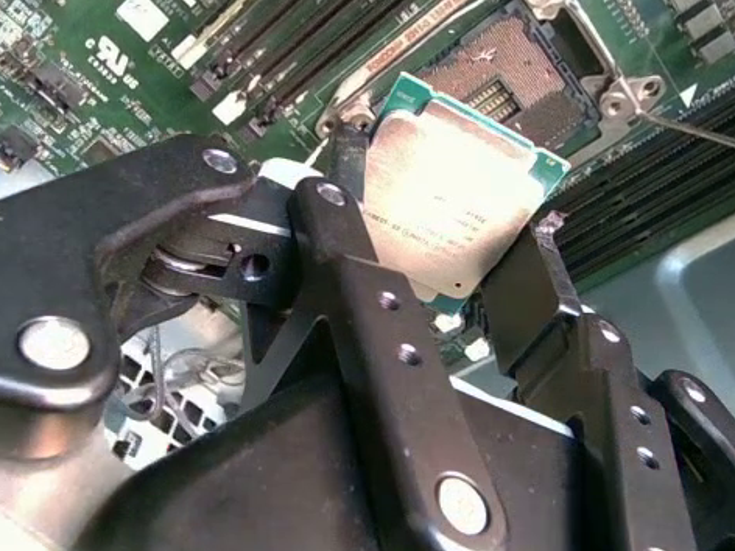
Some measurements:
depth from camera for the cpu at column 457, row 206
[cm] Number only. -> 14.3
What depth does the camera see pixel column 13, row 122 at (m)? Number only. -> 0.223
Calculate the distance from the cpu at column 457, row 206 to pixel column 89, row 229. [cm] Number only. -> 8.7
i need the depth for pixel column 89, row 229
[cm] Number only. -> 7.6
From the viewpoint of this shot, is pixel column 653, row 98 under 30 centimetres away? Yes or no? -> Yes
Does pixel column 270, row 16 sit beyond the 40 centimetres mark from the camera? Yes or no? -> No
